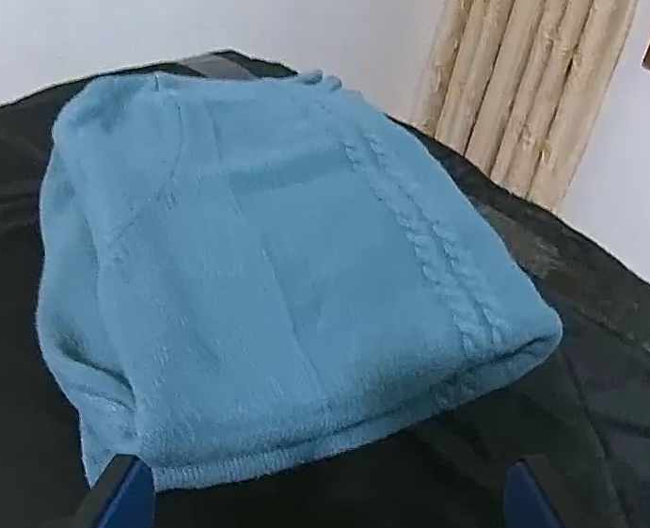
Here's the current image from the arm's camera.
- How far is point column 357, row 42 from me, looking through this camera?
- Point column 357, row 42 is at a depth of 44.0 inches.
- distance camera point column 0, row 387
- The distance between the lens and point column 0, row 387 is 9.9 inches.
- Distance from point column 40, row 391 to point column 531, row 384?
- In the real scene, point column 531, row 384 and point column 40, row 391 are separated by 10.4 inches, point to point.
